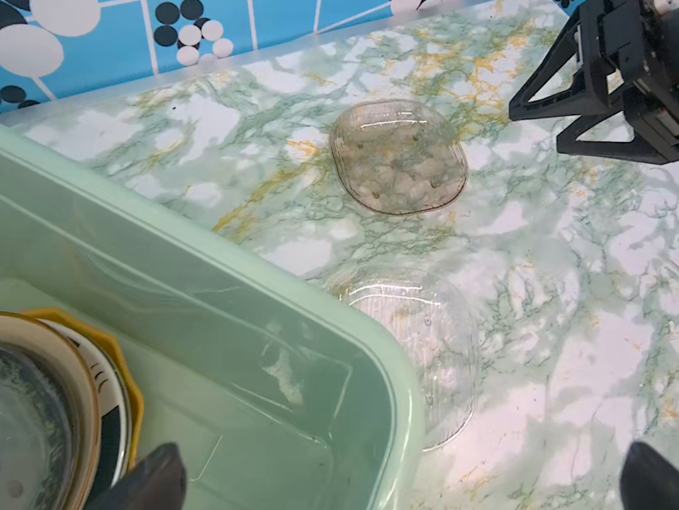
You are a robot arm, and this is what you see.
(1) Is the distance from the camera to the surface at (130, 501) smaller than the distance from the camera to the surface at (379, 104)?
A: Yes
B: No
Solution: A
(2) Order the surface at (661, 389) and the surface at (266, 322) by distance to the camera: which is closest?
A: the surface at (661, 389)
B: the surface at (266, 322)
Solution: B
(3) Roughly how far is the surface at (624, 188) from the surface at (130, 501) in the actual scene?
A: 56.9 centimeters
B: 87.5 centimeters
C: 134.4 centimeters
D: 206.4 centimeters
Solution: A
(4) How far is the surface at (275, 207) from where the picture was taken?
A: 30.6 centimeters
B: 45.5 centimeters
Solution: B
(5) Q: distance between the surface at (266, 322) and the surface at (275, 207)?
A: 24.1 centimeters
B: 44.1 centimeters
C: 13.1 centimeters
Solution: A
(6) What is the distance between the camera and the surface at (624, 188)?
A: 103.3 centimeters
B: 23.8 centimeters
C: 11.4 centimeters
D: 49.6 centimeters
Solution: D
